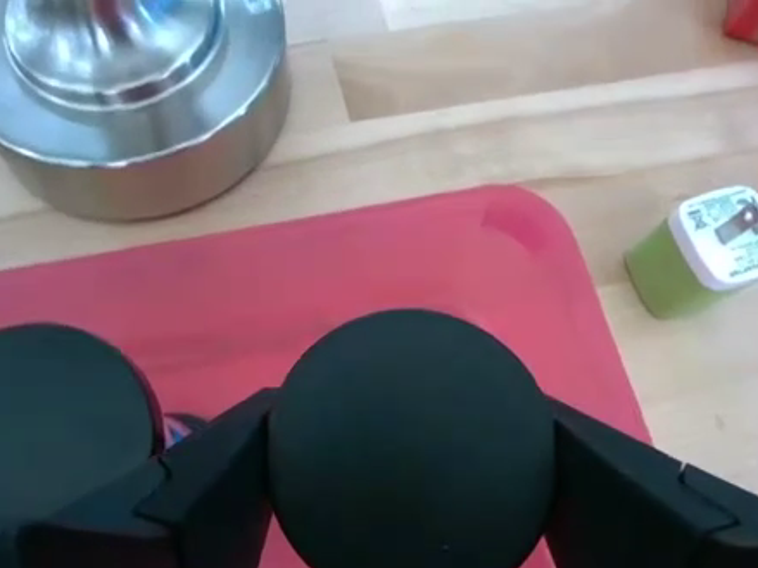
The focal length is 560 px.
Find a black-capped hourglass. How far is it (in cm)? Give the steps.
Location: (410, 453)
Endpoints: (270, 460), (555, 460)
Span in pixels = 555 - 270 = 285 px
Actual span ~ 4.3 cm
Depth = focal length * actual span / span in pixels = 560 * 4.3 / 285 = 8.4 cm
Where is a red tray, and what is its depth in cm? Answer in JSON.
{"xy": [548, 328], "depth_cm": 16.7}
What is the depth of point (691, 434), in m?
0.201
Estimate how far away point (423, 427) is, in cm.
8.4
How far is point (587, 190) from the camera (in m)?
0.233
